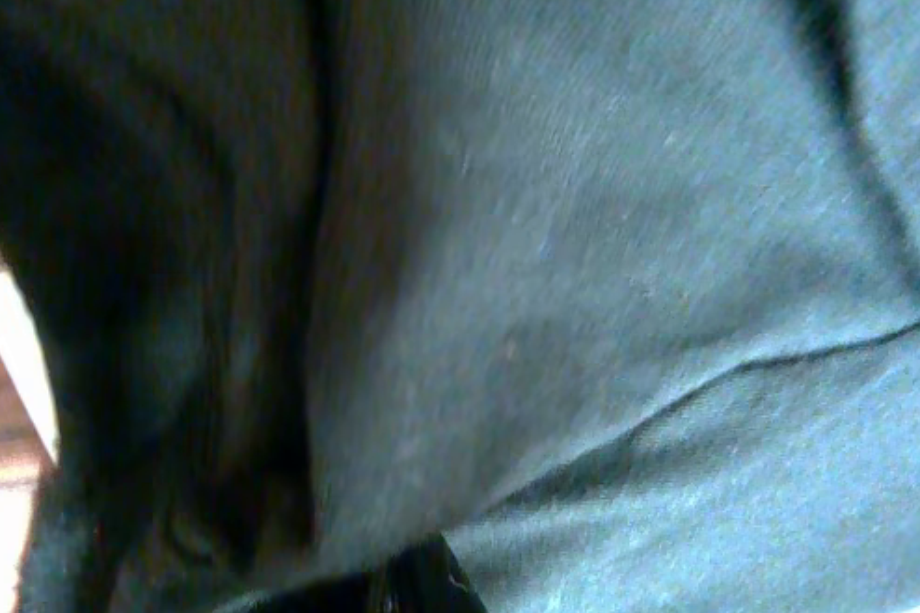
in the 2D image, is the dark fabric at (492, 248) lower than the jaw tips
No.

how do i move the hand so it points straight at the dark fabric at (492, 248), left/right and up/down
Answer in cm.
1 cm to the right, 5 cm up.

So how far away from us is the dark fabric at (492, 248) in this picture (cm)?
Approximately 8 cm.

